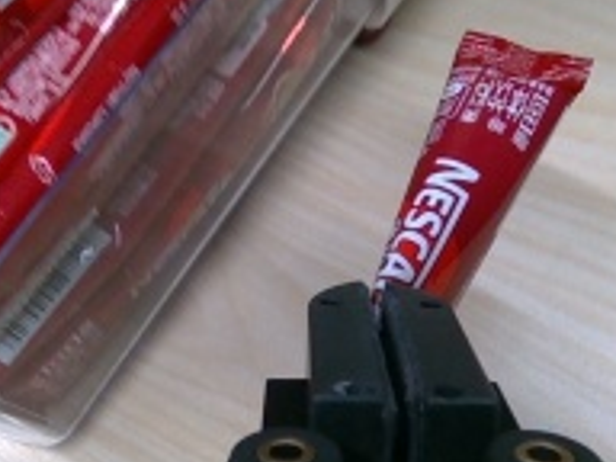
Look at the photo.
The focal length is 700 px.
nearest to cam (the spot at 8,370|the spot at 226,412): The spot at 8,370.
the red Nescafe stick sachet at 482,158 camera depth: 5.0 inches.
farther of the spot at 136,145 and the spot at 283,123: The spot at 283,123.
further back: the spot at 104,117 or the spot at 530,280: The spot at 530,280.
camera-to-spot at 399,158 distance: 8.0 inches.
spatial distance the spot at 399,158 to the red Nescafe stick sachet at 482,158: 3.0 inches.
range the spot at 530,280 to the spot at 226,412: 3.3 inches.
